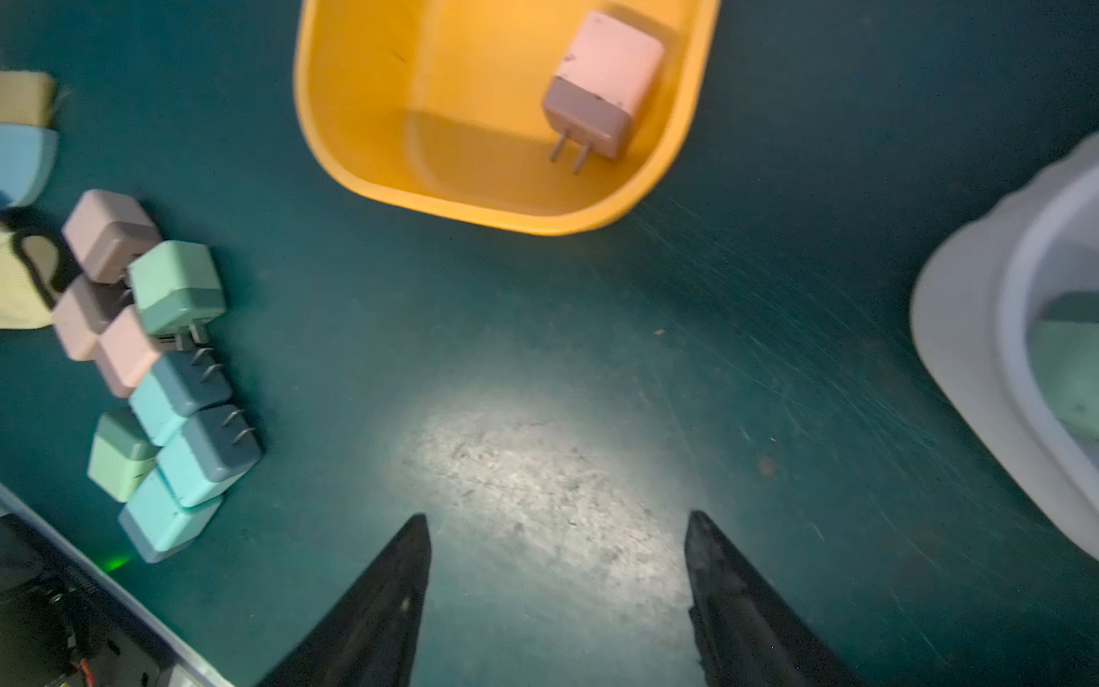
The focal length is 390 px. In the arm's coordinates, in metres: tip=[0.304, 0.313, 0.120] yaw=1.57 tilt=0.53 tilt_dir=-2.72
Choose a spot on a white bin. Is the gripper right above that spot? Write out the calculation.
White bin: pixel (967, 339)
Spot straight below the gripper: (607, 435)
Gap right in the picture: about 0.126 m
Gap up in the picture: about 0.049 m
Picture right, in the arm's axes = (cos(yaw), sin(yaw)) = (cos(1.57), sin(1.57)) = (0.001, 1.000)
Picture up, in the arm's axes = (-sin(yaw), cos(yaw)) = (-1.000, 0.001)
Move = gap right * picture right + gap up * picture up = 0.126 * (0.001, 1.000) + 0.049 * (-1.000, 0.001) = (-0.049, 0.126) m
New position = tip + move = (0.304, 0.313) + (-0.049, 0.126) = (0.255, 0.439) m
Distance to move = sqrt((-0.049)^2 + 0.126^2) = 0.135 m
Lined up (within 0.02 m)? 0.135 >= 0.02, so no
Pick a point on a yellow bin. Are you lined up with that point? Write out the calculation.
Yellow bin: pixel (421, 79)
Spot straight below the gripper: (607, 435)
Gap right in the picture: about -0.105 m
Gap up in the picture: about 0.183 m
Picture right, in the arm's axes = (cos(yaw), sin(yaw)) = (cos(1.57), sin(1.57)) = (0.001, 1.000)
Picture up, in the arm's axes = (-sin(yaw), cos(yaw)) = (-1.000, 0.001)
Move = gap right * picture right + gap up * picture up = -0.105 * (0.001, 1.000) + 0.183 * (-1.000, 0.001) = (-0.183, -0.105) m
New position = tip + move = (0.304, 0.313) + (-0.183, -0.105) = (0.121, 0.208) m
Distance to move = sqrt((-0.183)^2 + (-0.105)^2) = 0.211 m
Lined up (within 0.02 m)? 0.211 >= 0.02, so no
